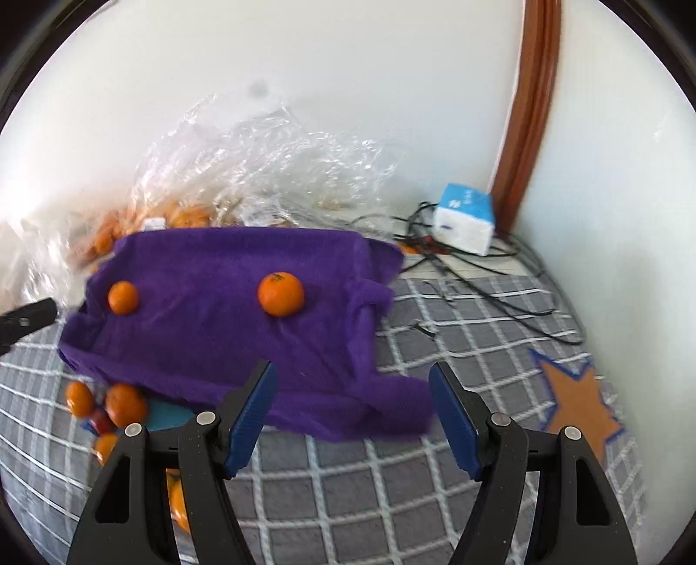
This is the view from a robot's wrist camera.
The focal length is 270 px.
Packing a shelf left to right in the order shown in the photo, does the orange seen at (x=281, y=293) go in before or after the blue-and-white tissue pack seen at (x=462, y=220)?
Answer:
Before
In the camera view, does sliding the orange seen at (x=281, y=293) toward the blue-and-white tissue pack seen at (x=462, y=220) mean moving it right or left?
Answer:
Right
Suppose the blue-and-white tissue pack seen at (x=462, y=220) and the orange seen at (x=281, y=293) traded spots. Would the blue-and-white tissue pack seen at (x=462, y=220) then be farther from the camera than the orange seen at (x=281, y=293)?
Answer:
No
If arms enter from the left and right edges of the photo and the nearer arm always does the grasp, should the left arm take the purple towel seen at (x=199, y=330)?
Answer:
Yes
Which side edge, left or right, would the purple towel seen at (x=199, y=330) leave the frame through if it took the longest horizontal path out?
Answer:
Right
